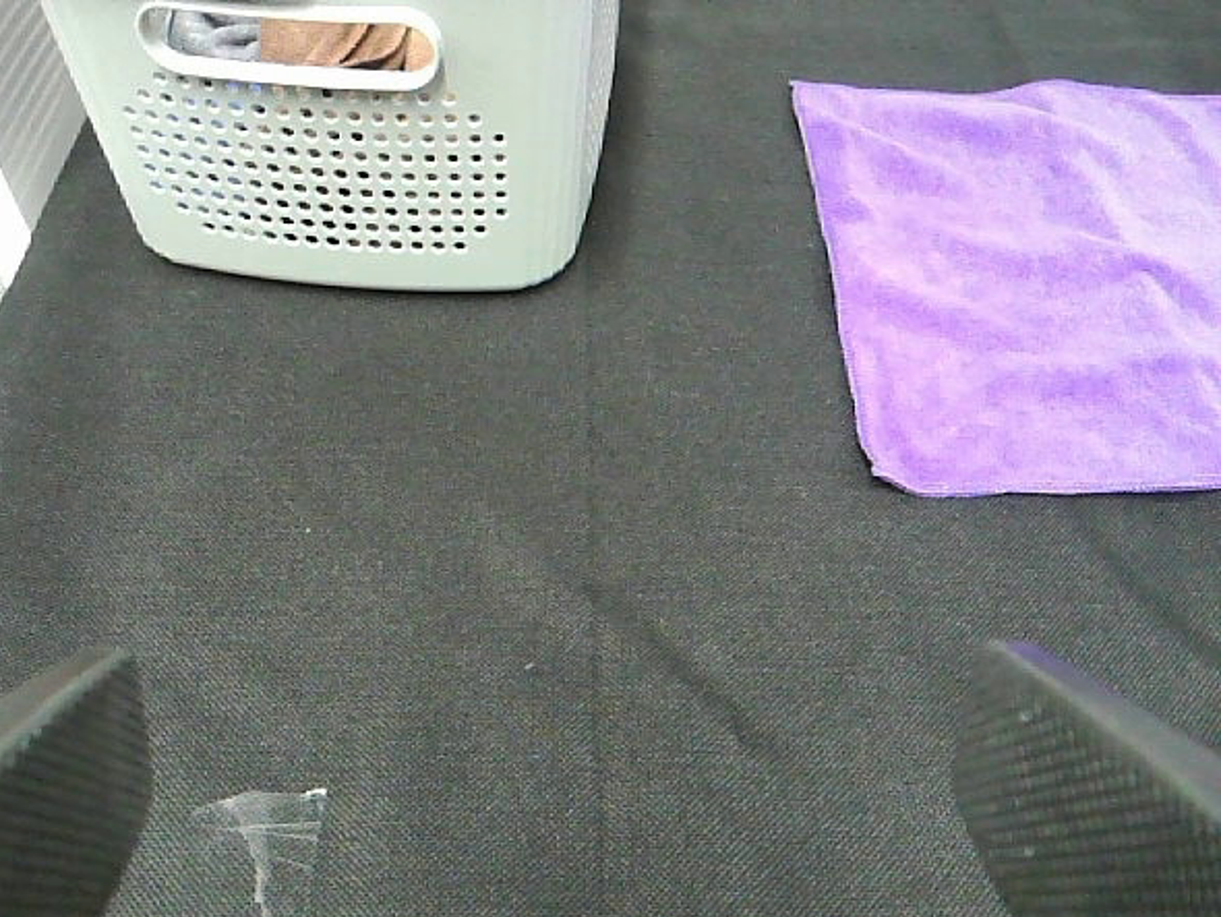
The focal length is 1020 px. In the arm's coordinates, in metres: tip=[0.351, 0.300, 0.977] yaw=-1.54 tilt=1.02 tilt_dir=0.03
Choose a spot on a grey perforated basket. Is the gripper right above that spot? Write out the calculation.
Grey perforated basket: at (371, 166)
Going straight down, the gripper lands: below the picture
Offset right in the picture ≈ -0.075 m
Offset up in the picture ≈ 0.328 m
Picture right, in the arm's axes = (cos(yaw), sin(yaw)) = (cos(-1.54), sin(-1.54)) = (0.031, -1.000)
Picture up, in the arm's axes = (-sin(yaw), cos(yaw)) = (1.000, 0.031)
Move = offset right × picture right + offset up × picture up = -0.075 × (0.031, -1.000) + 0.328 × (1.000, 0.031) = (0.326, 0.085) m
New position = tip + move = (0.351, 0.300) + (0.326, 0.085) = (0.677, 0.385) m
Length of the move = √(0.326² + 0.085²) = 0.337 m
Lined up (within 0.02 m)? 0.337 ≥ 0.02, so no
